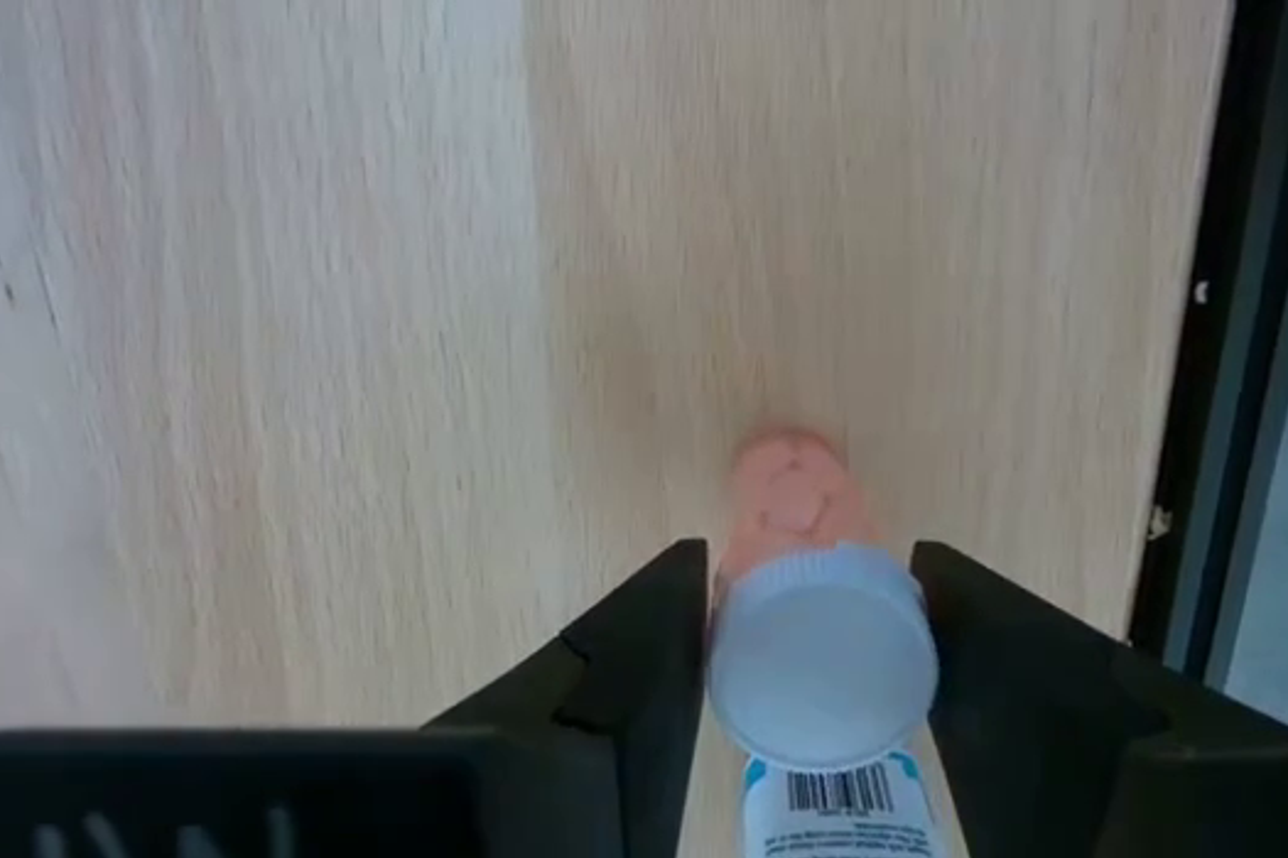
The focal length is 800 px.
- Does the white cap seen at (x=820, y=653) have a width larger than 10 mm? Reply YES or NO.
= YES
